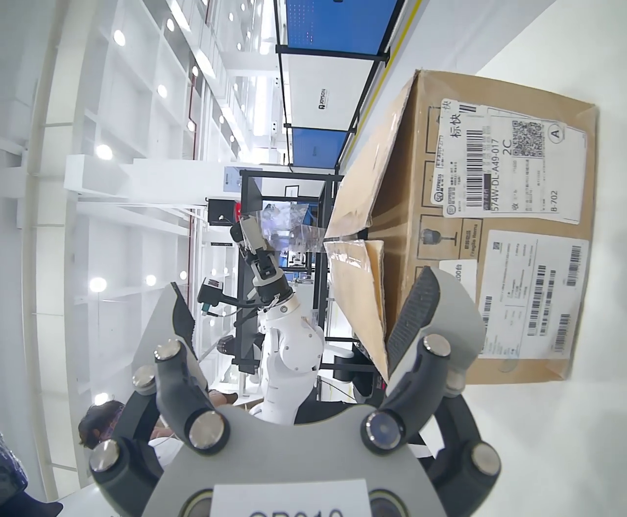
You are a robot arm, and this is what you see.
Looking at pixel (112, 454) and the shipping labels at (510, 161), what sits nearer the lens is pixel (112, 454).
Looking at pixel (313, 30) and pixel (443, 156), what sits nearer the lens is pixel (443, 156).
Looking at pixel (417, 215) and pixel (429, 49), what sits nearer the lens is pixel (417, 215).
